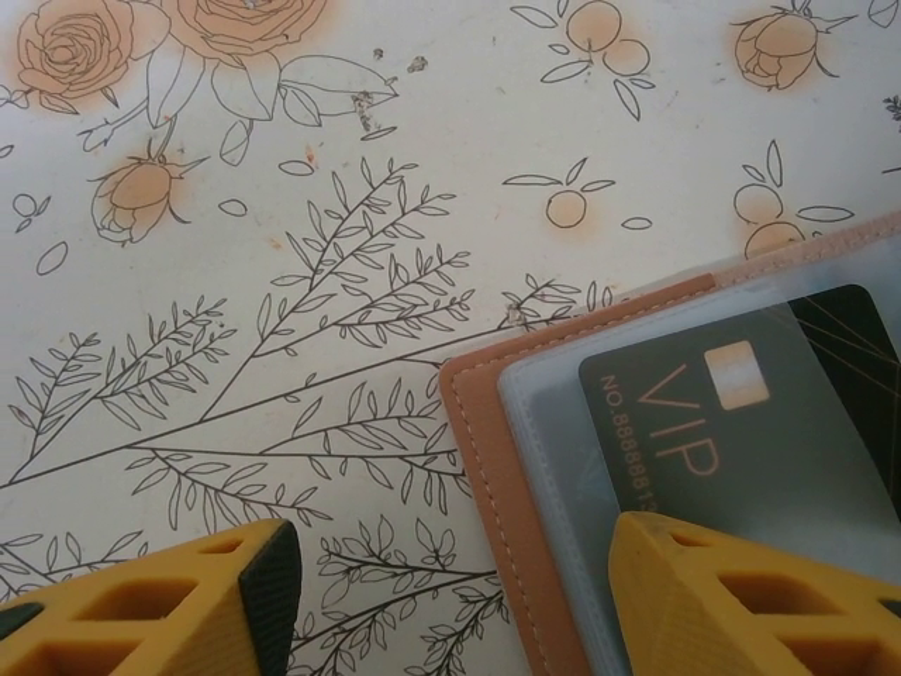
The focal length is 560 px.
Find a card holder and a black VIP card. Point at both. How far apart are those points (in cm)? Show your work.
Card holder: pixel (521, 545), depth ≈ 10.4 cm
Black VIP card: pixel (767, 407), depth ≈ 9.9 cm
Difference in the image plane ≈ 5.1 cm
Depth difference = 10.4 - 9.9 = 0.5 cm
Total distance = √(difference in the image plane² + depth difference²) = √(5.1² + 0.5²) = 5.1 cm
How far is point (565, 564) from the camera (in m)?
0.102
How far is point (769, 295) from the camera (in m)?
0.107
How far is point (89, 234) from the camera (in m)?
0.117
